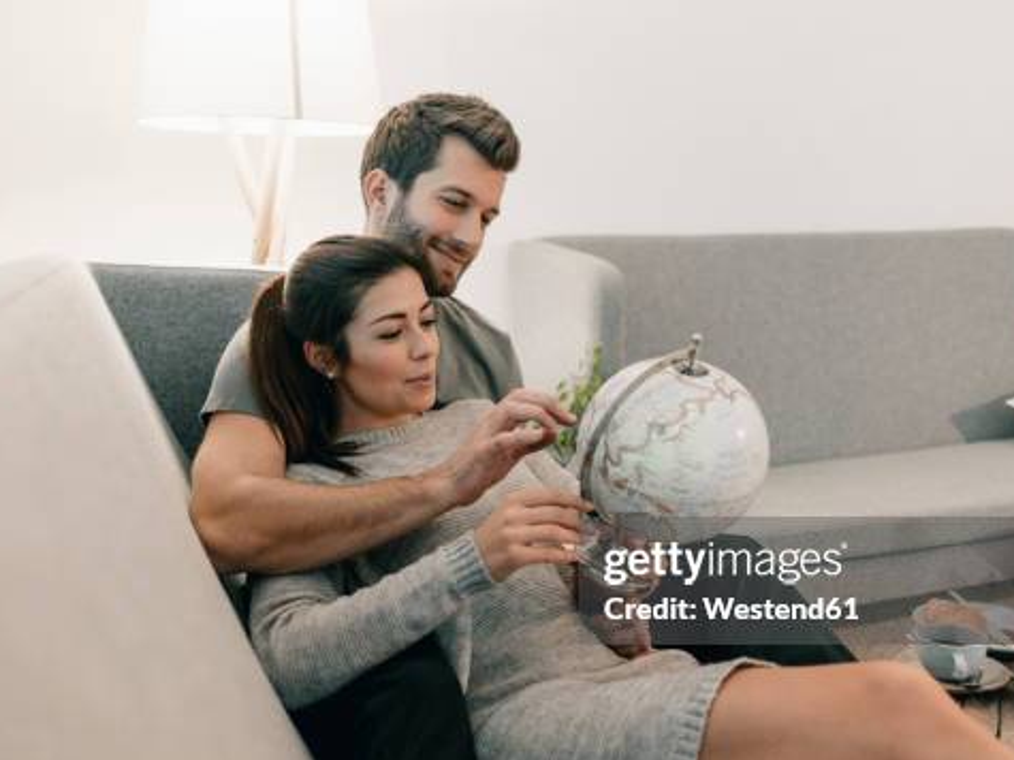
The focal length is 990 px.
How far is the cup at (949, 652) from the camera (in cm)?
105.8
